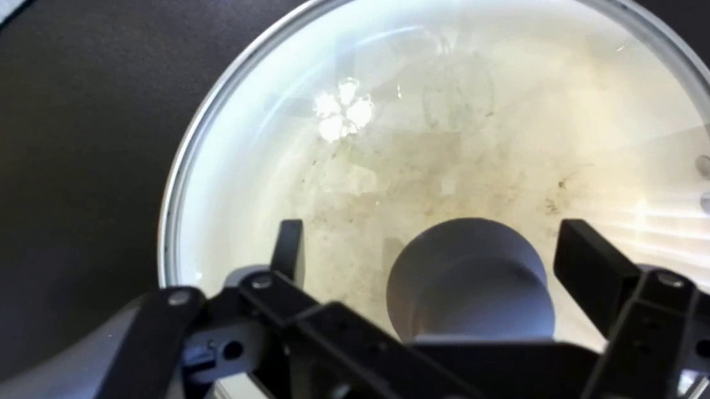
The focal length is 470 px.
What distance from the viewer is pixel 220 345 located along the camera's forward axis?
112 mm

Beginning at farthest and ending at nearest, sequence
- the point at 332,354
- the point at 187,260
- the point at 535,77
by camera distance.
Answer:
the point at 535,77, the point at 187,260, the point at 332,354

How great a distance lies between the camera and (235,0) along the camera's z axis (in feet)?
0.837

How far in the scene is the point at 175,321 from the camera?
0.098m

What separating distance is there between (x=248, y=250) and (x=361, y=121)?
10.3 centimetres

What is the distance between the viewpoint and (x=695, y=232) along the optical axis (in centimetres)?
24.5

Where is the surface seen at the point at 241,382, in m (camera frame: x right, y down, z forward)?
(-0.060, 0.097, 0.247)

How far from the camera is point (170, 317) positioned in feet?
0.326

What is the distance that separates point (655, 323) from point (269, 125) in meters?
0.210

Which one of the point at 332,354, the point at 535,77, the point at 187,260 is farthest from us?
the point at 535,77

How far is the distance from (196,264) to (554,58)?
0.722ft

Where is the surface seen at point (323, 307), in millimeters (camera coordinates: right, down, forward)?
(-7, 23, 98)

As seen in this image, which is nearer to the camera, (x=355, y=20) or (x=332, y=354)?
(x=332, y=354)

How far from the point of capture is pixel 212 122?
0.693ft

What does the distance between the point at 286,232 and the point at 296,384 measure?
55 millimetres

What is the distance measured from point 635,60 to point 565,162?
6.3cm

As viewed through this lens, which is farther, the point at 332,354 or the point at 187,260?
the point at 187,260

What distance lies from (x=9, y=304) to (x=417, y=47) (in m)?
0.297

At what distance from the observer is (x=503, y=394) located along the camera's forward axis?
0.276ft

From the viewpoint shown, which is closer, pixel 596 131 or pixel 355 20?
pixel 355 20

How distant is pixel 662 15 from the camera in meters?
0.260

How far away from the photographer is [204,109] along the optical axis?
20.2 cm

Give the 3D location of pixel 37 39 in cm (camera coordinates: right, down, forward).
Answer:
(-17.9, -9.1, 25.9)
